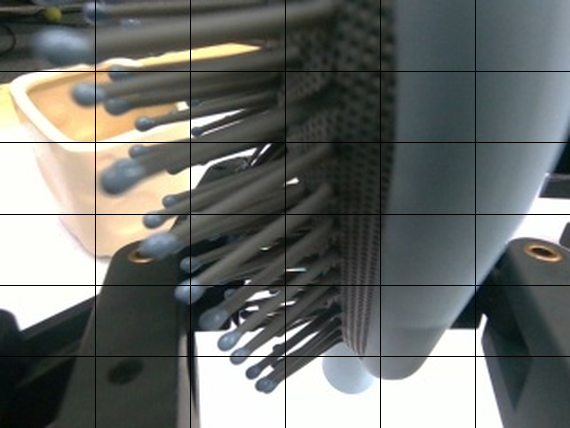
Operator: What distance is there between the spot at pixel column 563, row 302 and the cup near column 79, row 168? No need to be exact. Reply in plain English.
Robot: The distance of the spot at pixel column 563, row 302 from the cup near column 79, row 168 is about 22cm.
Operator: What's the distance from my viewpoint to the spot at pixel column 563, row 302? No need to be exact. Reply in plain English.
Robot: The distance between the camera and the spot at pixel column 563, row 302 comes out to 6cm.
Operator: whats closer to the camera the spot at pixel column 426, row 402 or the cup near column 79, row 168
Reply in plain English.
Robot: Between the spot at pixel column 426, row 402 and the cup near column 79, row 168, the one that comes first in depth is the cup near column 79, row 168.
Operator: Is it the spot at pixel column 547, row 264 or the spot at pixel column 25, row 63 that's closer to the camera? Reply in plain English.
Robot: Weighing the spot at pixel column 547, row 264 against the spot at pixel column 25, row 63 for camera distance, the nearer is the spot at pixel column 547, row 264.
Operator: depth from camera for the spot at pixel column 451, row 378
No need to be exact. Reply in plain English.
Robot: In camera coordinates, the spot at pixel column 451, row 378 has a depth of 28cm.
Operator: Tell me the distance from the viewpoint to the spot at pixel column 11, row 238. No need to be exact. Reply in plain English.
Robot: The scene depth at the spot at pixel column 11, row 238 is 29cm.
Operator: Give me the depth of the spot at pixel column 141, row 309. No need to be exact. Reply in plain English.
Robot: From the lens, the spot at pixel column 141, row 309 is about 7cm away.
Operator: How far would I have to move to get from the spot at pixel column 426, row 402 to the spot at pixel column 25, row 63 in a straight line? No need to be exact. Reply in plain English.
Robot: The real-world distance between the spot at pixel column 426, row 402 and the spot at pixel column 25, row 63 is approximately 184cm.
